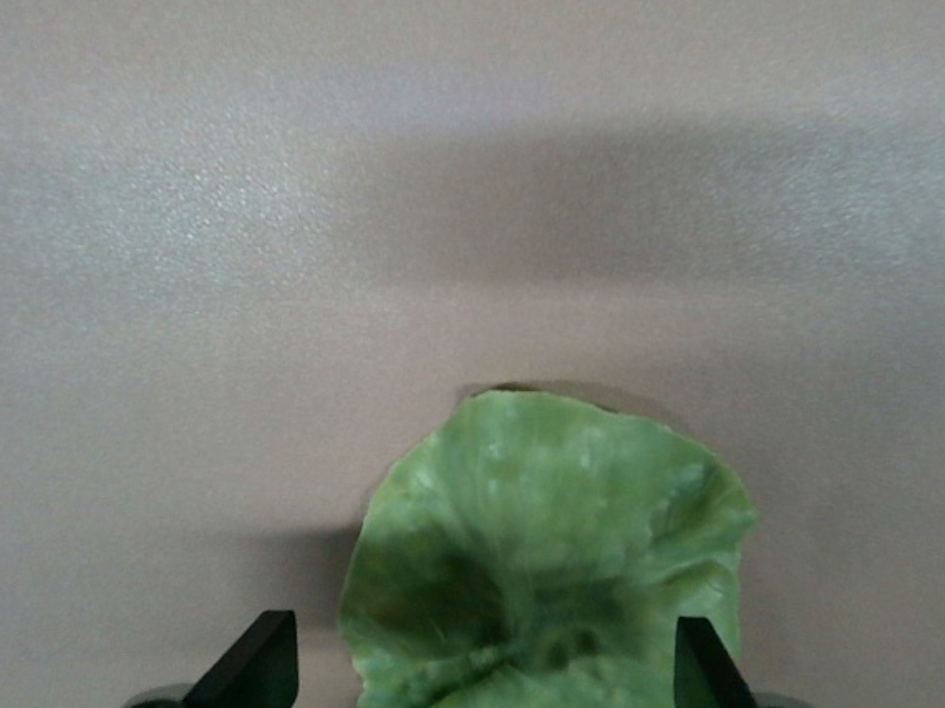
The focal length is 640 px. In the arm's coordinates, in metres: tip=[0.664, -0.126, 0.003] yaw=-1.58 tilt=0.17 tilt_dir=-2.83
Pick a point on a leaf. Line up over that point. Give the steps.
Leaf: pixel (547, 597)
Spot straight below the gripper: (487, 648)
Offset right in the image ≈ 0.016 m
Offset up in the image ≈ 0.015 m
Image right, in the arm's axes = (cos(yaw), sin(yaw)) = (cos(-1.58), sin(-1.58)) = (-0.009, -1.000)
Image up, in the arm's axes = (-sin(yaw), cos(yaw)) = (1.000, -0.009)
Move = offset right * image right + offset up * image up = 0.016 * (-0.009, -1.000) + 0.015 * (1.000, -0.009) = (0.015, -0.016) m
Goal = tip + move = (0.664, -0.126) + (0.015, -0.016) = (0.679, -0.142) m
Length of the move = sqrt(0.015^2 + (-0.016)^2) = 0.022 m
Lined up already (within 0.02 m)? 0.022 >= 0.02, so no
